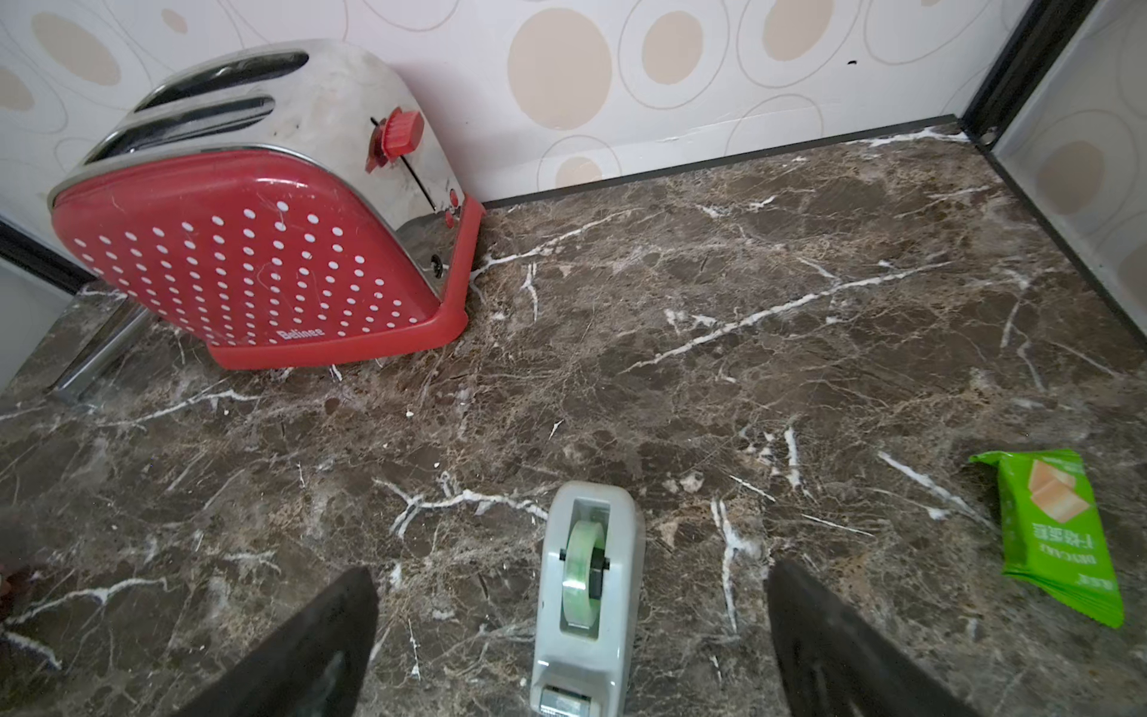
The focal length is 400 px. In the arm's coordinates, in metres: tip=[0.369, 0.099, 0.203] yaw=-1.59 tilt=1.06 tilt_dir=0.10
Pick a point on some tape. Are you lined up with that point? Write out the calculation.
Tape: pixel (591, 596)
Spot straight below the gripper: (632, 616)
Error right in the picture ≈ -0.020 m
Error up in the picture ≈ 0.009 m
Picture right, in the arm's axes = (cos(yaw), sin(yaw)) = (cos(-1.59), sin(-1.59)) = (-0.019, -1.000)
Picture up, in the arm's axes = (-sin(yaw), cos(yaw)) = (1.000, -0.019)
Move = error right × picture right + error up × picture up = -0.020 × (-0.019, -1.000) + 0.009 × (1.000, -0.019) = (0.009, 0.020) m
Goal = tip + move = (0.369, 0.099) + (0.009, 0.020) = (0.378, 0.119) m
Length of the move = √(0.009² + 0.020²) = 0.022 m
Lined up (within 0.02 m)? 0.022 ≥ 0.02, so no
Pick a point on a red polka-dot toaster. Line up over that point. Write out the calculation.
Red polka-dot toaster: pixel (247, 260)
Spot straight below the gripper: (632, 616)
Error right in the picture ≈ -0.250 m
Error up in the picture ≈ 0.199 m
Picture right, in the arm's axes = (cos(yaw), sin(yaw)) = (cos(-1.59), sin(-1.59)) = (-0.019, -1.000)
Picture up, in the arm's axes = (-sin(yaw), cos(yaw)) = (1.000, -0.019)
Move = error right × picture right + error up × picture up = -0.250 × (-0.019, -1.000) + 0.199 × (1.000, -0.019) = (0.204, 0.246) m
Goal = tip + move = (0.369, 0.099) + (0.204, 0.246) = (0.573, 0.345) m
Length of the move = √(0.204² + 0.246²) = 0.320 m
Lined up already (within 0.02 m)? 0.320 ≥ 0.02, so no
